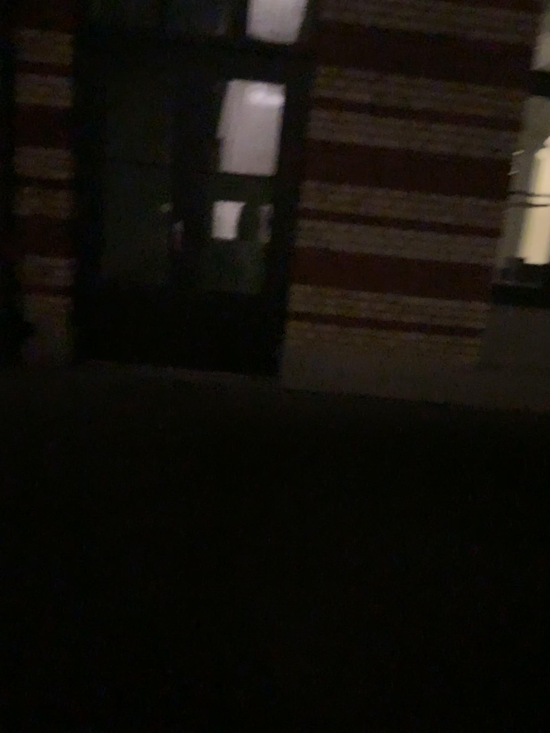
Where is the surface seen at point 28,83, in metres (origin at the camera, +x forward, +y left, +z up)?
(4.28, 1.71, 1.92)

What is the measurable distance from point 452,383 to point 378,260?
1.17m

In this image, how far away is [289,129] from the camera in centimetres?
462

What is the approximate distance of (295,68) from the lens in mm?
4480

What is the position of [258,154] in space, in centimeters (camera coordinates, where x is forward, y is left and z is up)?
(471, 12, 156)

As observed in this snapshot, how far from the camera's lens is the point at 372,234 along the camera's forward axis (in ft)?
15.2

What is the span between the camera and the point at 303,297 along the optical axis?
4.74 meters

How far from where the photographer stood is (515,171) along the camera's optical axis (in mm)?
4551

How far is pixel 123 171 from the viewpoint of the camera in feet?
15.4

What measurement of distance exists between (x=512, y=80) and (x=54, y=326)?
3.84 m

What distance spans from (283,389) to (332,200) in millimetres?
1490

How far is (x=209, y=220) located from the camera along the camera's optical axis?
4809 millimetres

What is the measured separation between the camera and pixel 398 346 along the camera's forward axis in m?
4.85

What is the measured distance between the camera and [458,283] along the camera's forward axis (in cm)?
473

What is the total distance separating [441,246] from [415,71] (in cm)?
125

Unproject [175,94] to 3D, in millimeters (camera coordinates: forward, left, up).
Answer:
(4559, 737, 1961)
